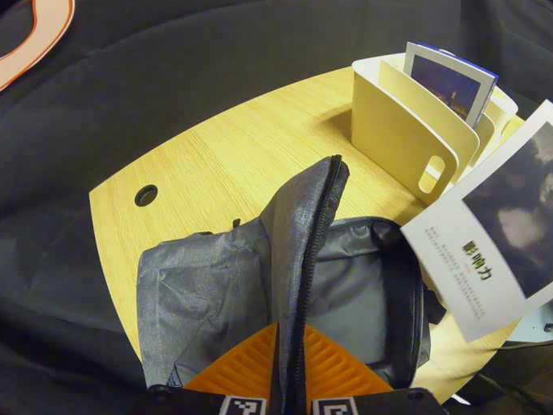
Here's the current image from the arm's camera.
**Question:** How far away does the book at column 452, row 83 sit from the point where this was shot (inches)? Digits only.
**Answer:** 12.0

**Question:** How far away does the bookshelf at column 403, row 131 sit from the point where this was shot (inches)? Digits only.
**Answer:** 13.6

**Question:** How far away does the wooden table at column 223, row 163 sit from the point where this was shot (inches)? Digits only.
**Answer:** 19.3

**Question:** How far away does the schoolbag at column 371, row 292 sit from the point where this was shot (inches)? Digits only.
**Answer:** 11.8

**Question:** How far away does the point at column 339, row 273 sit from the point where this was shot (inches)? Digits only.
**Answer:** 12.6

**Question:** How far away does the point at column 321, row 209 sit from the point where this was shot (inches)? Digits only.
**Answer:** 5.5

